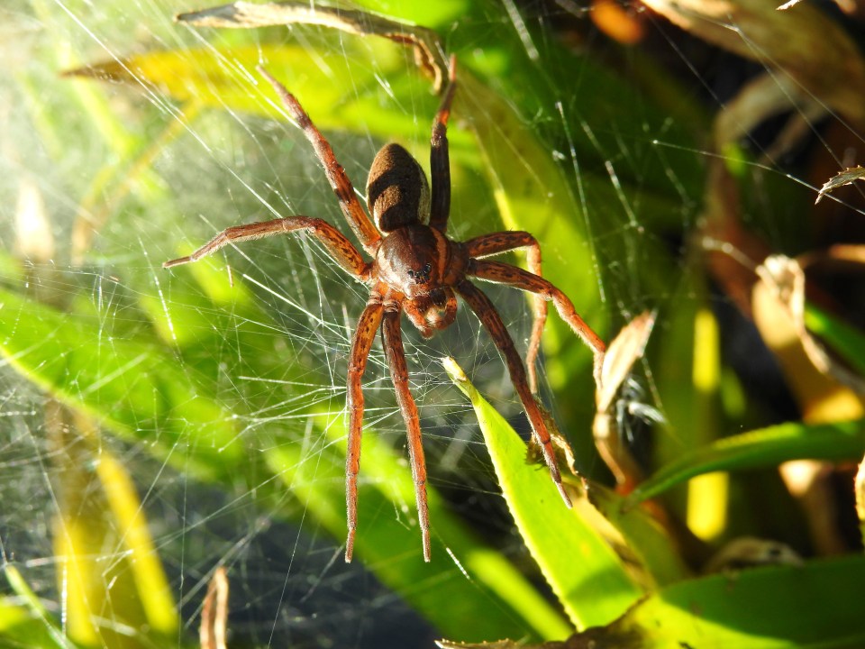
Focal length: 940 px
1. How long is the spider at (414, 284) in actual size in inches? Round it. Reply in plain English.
Physically, the spider at (414, 284) is about 2 inches in length.
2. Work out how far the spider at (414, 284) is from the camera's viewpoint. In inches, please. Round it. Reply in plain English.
The camera's distance to the spider at (414, 284) comes out to 4 inches.
